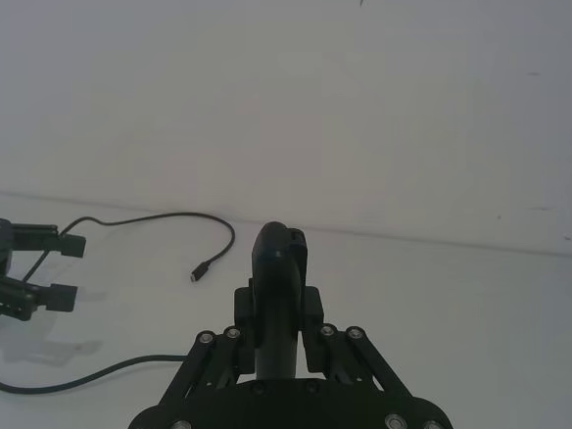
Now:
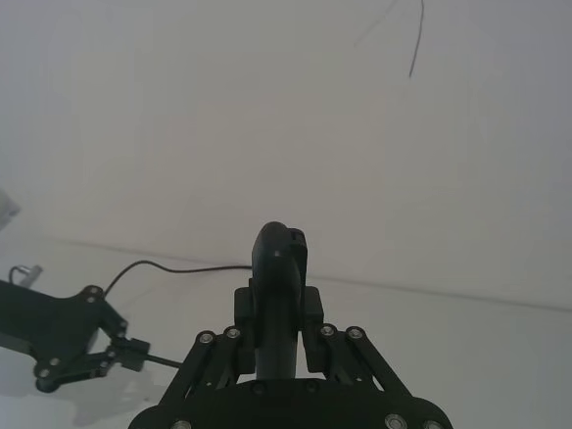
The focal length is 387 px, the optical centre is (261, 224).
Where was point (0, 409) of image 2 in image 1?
out of view
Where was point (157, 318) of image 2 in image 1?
[93, 269]
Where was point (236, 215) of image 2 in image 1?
[179, 159]
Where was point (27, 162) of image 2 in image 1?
out of view
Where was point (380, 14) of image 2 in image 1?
out of view
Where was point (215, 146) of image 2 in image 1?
[155, 79]
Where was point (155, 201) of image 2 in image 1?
[86, 143]
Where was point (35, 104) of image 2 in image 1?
out of view
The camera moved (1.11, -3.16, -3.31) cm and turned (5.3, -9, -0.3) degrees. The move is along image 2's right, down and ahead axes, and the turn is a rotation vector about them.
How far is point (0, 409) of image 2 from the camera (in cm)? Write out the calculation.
Same point in image 1: out of view, so can't triangulate
Estimated depth ≈ 40.5 cm
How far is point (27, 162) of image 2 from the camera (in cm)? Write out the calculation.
Same point in image 1: out of view, so can't triangulate
Estimated depth ≈ 78.2 cm
